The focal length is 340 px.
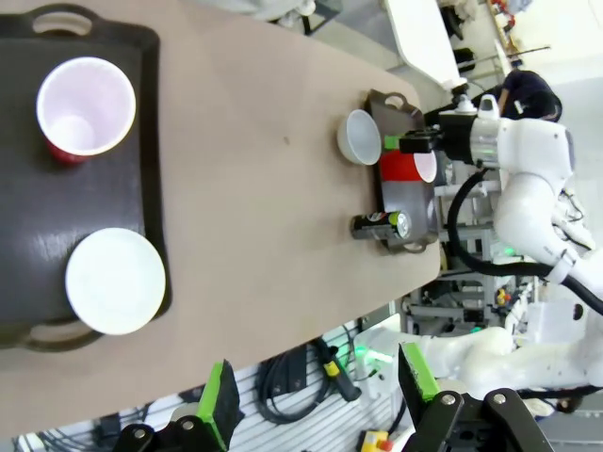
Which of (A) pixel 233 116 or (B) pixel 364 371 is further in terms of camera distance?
(B) pixel 364 371

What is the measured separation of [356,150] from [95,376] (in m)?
0.674

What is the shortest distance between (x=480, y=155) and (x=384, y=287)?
0.541 meters

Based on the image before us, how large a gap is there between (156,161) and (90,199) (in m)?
0.106

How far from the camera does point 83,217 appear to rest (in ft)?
1.150

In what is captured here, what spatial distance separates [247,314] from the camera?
21.80 inches

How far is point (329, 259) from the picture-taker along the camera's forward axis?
29.11 inches

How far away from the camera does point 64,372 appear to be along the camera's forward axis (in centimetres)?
32.0

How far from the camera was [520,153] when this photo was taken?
404 mm

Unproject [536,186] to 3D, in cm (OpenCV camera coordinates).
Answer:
(33.6, -6.4, 38.8)

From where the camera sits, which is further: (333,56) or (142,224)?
(333,56)

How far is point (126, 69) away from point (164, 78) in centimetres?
6.1

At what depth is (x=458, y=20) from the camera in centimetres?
341.4

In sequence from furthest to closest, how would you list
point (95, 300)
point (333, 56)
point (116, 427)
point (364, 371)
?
point (364, 371)
point (333, 56)
point (116, 427)
point (95, 300)

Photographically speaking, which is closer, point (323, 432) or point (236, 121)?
point (236, 121)

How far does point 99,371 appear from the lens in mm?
357

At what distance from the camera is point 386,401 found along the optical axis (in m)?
1.199

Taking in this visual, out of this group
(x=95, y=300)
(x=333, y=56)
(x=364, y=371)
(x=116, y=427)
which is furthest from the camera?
(x=364, y=371)

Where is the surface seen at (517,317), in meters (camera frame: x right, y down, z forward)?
(2.297, 0.870, 2.925)

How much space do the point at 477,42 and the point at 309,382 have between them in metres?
4.845

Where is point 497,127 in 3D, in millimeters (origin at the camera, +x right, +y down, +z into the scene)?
(304, -158, 431)

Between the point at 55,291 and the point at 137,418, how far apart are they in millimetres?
336

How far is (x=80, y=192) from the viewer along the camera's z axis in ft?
1.143
